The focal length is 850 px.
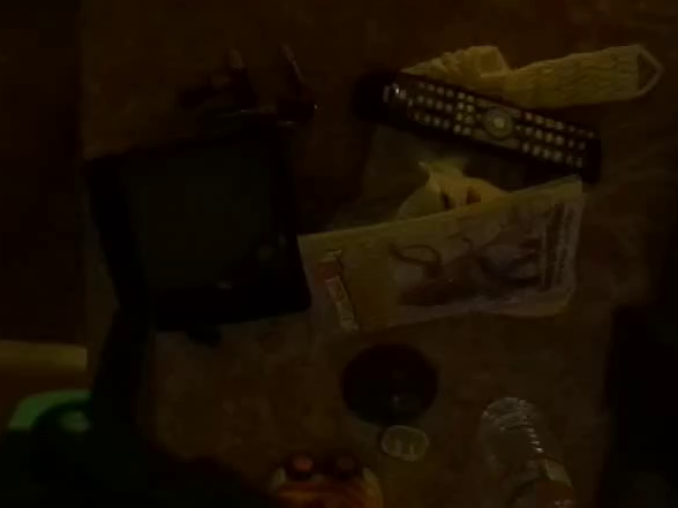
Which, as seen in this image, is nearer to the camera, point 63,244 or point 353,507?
point 353,507

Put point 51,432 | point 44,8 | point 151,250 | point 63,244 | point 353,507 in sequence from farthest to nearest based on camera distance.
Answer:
1. point 63,244
2. point 44,8
3. point 353,507
4. point 151,250
5. point 51,432

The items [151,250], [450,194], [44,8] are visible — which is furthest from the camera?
[44,8]

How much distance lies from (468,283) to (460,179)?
0.119 m

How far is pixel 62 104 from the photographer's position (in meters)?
1.261

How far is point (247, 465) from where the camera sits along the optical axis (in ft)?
2.942

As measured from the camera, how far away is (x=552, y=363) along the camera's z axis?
0.862 meters

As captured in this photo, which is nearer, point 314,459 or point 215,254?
point 215,254

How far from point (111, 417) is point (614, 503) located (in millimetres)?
912

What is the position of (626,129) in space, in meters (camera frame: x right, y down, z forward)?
(0.242, -0.107, 0.759)

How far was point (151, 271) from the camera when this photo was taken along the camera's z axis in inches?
30.62

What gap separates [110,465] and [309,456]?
81.3 centimetres

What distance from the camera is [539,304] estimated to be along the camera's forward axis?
0.809 m

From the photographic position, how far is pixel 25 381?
4.557 feet

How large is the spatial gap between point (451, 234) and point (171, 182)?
246 millimetres

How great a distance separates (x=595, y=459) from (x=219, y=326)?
1.346 feet

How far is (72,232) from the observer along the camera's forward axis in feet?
4.431

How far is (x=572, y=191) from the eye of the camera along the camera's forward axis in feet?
2.274

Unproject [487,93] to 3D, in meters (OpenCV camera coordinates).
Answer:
(0.119, -0.132, 0.712)

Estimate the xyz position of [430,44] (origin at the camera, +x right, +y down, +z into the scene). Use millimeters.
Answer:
(74, -174, 713)

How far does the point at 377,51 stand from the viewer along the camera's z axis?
71.2cm

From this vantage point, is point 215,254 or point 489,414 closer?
point 215,254

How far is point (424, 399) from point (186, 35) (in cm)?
42.4
